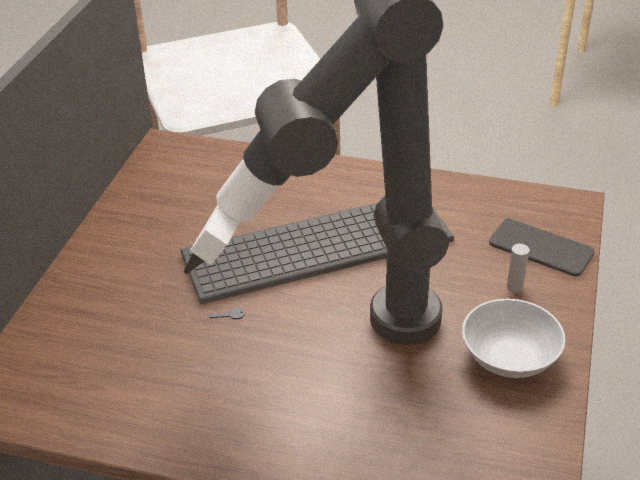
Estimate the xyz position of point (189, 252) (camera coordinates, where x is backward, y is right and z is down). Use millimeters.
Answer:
(-1588, -213, 20)

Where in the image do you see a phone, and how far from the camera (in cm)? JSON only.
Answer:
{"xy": [543, 246], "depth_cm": 159.7}

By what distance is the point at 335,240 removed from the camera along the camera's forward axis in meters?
1.605

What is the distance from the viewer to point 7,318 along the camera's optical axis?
1.489m

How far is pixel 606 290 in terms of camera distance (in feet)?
8.010

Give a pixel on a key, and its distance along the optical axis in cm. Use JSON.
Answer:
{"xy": [232, 314], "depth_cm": 149.5}

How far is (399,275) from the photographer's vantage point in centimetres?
138.5

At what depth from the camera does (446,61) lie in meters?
3.334

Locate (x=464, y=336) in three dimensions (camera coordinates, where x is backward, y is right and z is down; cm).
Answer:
(-138.8, 20.6, 13.7)

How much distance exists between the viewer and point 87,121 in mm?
1643

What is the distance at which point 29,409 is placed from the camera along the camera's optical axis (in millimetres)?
1360

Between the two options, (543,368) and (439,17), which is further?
(543,368)

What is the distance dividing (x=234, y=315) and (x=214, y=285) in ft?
0.213

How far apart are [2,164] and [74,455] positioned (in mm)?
432

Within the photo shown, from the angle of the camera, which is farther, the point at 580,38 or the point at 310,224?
the point at 580,38

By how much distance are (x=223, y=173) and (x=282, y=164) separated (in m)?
0.660

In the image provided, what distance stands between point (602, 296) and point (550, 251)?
908 mm

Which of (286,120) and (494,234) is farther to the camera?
(494,234)

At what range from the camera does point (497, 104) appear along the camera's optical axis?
311.8cm
